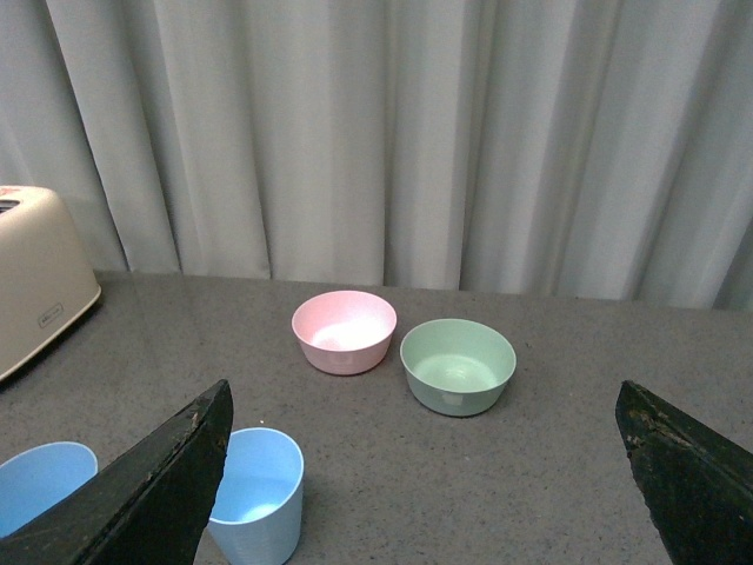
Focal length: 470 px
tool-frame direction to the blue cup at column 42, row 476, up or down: down
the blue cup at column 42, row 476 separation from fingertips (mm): 358
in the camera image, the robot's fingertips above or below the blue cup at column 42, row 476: above
